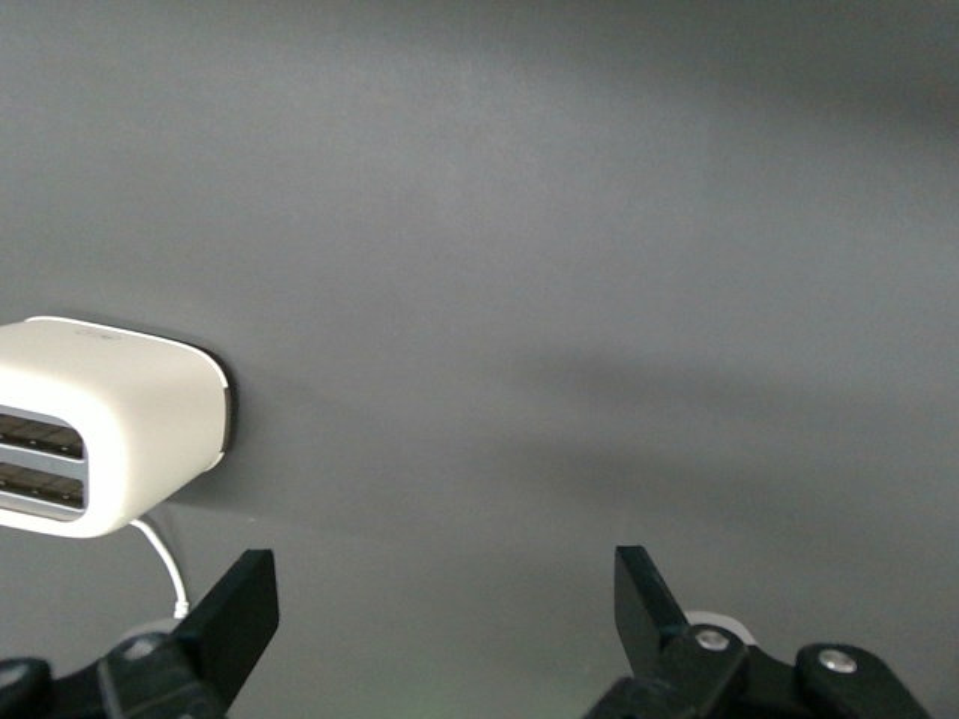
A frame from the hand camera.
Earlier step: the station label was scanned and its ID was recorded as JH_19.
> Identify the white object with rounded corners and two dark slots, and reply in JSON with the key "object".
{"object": "toaster"}
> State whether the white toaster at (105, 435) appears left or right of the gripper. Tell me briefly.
left
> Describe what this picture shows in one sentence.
A white toaster with a white cord lies at the left on a plain grey surface, with the two black fingers of a gripper reaching in from the bottom of the view.
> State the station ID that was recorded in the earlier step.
The recorded station ID is JH_19.
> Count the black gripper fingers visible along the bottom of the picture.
Two gripper fingers
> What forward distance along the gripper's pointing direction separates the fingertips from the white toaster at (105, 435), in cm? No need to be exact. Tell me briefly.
Still 26cm.
